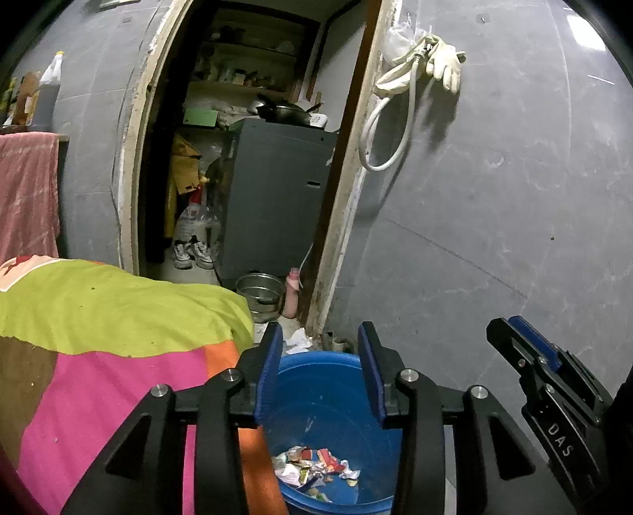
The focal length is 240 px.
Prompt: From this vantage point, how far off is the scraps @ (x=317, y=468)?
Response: It's 14 inches away.

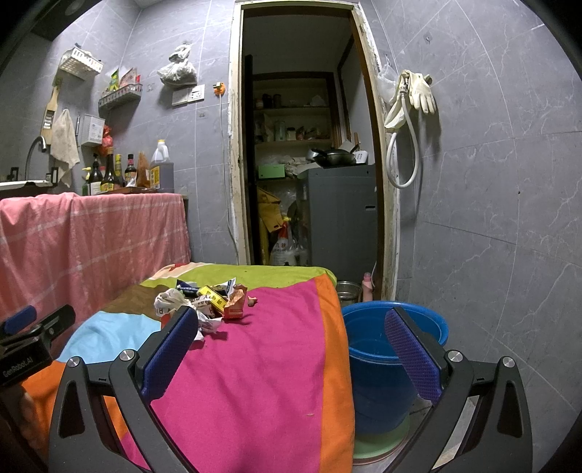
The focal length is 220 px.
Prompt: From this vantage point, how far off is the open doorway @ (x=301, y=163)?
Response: It's 84 inches away.

